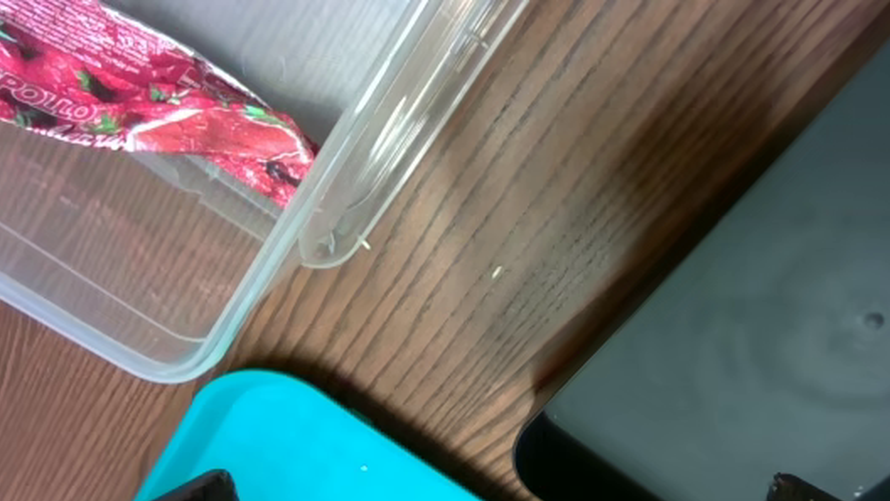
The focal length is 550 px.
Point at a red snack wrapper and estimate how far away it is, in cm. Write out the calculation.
Pixel: (76, 75)
Endpoints: (117, 149), (153, 31)
Size in the image = sqrt((153 - 117)**2 + (149 - 31)**2) = 123 px
Actual size ~ 4.5 cm
Depth = focal length * actual size / size in the image = 550 * 4.5 / 123 = 20.1 cm
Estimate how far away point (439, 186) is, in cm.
22.7
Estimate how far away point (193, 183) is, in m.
0.237
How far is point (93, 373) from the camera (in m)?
0.292
